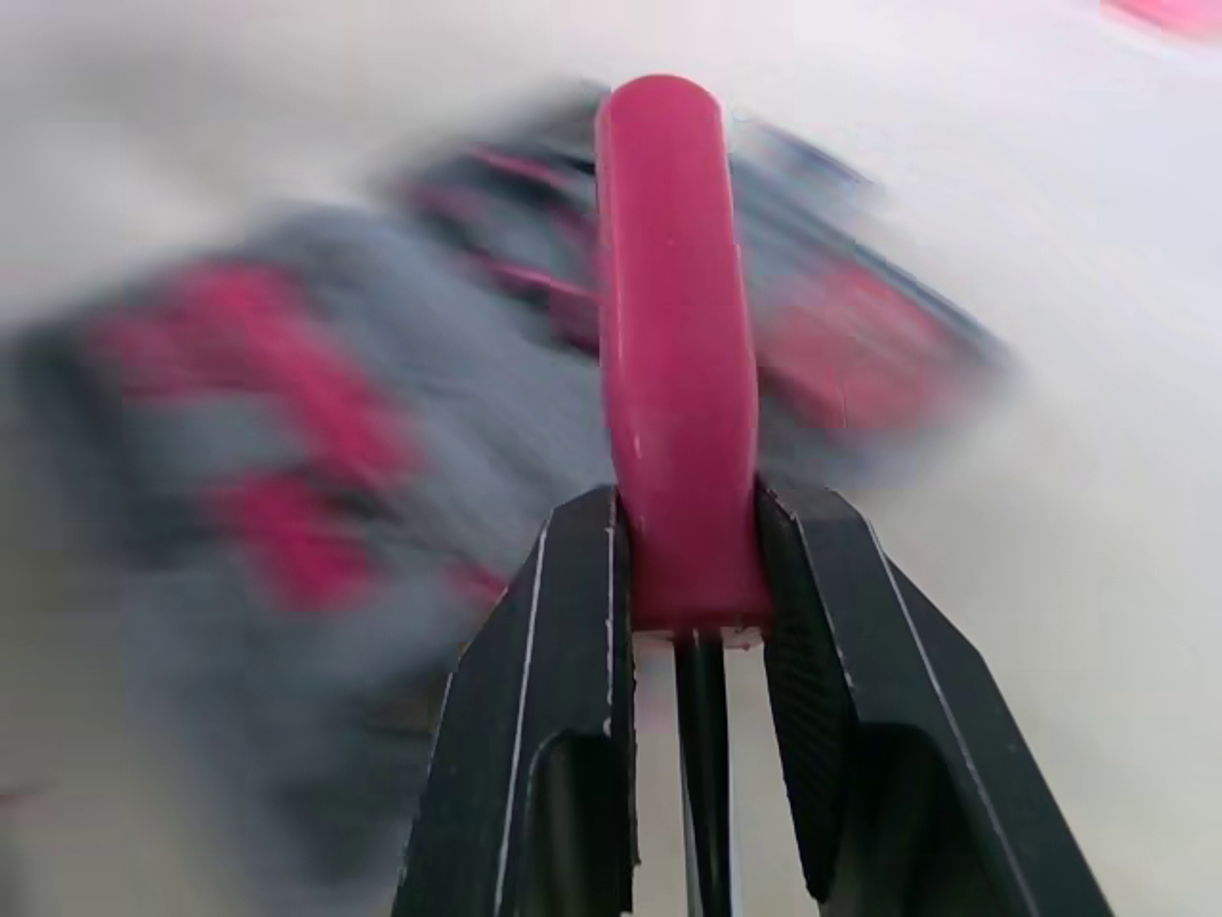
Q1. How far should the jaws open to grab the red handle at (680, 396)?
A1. 0.8 in

